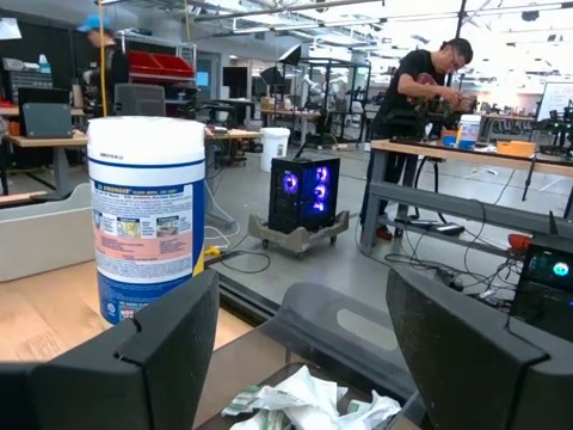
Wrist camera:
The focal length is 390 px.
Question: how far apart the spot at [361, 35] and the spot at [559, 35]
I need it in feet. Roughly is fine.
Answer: 7

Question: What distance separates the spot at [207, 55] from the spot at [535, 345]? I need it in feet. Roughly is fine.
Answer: 18

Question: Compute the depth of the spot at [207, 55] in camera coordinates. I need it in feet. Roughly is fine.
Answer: 16

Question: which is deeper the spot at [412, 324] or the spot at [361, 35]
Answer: spot at [361, 35]

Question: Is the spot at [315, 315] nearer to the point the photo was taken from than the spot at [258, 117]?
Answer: yes

